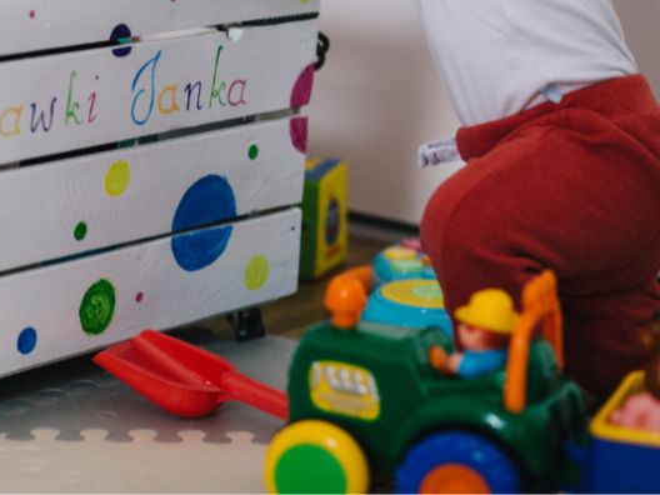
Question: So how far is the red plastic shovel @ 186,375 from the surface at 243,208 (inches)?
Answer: 8.7 in

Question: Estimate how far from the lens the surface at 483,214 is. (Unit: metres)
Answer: 2.140 m

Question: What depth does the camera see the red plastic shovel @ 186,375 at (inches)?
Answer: 89.2 in

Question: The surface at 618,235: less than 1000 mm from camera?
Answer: no

